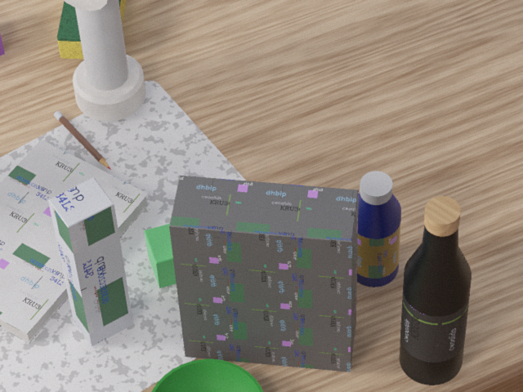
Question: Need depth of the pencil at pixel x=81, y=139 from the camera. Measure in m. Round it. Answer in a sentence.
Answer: The pencil at pixel x=81, y=139 has a depth from the camera of 1.8m.

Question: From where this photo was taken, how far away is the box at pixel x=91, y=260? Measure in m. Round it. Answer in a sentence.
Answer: The depth at the box at pixel x=91, y=260 is 1.6m.

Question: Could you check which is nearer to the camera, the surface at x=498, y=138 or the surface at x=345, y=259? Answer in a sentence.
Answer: In this photo, of the surface at x=498, y=138 and the surface at x=345, y=259, the one closer to the camera is the surface at x=345, y=259.

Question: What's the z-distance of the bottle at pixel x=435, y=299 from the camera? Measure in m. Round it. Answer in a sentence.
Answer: The bottle at pixel x=435, y=299 is at a depth of 1.5m.

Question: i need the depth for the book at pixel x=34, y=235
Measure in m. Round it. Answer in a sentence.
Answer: The range from the camera to the book at pixel x=34, y=235 is 1.7m.

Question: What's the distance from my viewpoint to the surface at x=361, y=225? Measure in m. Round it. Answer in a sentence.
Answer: The depth of the surface at x=361, y=225 is 1.6m.

